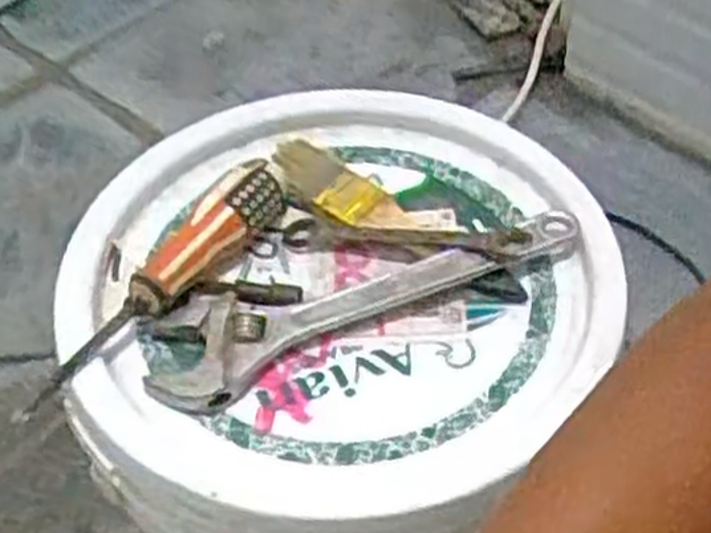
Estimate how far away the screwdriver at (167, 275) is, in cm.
54.6
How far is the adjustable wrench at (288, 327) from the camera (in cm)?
56.4
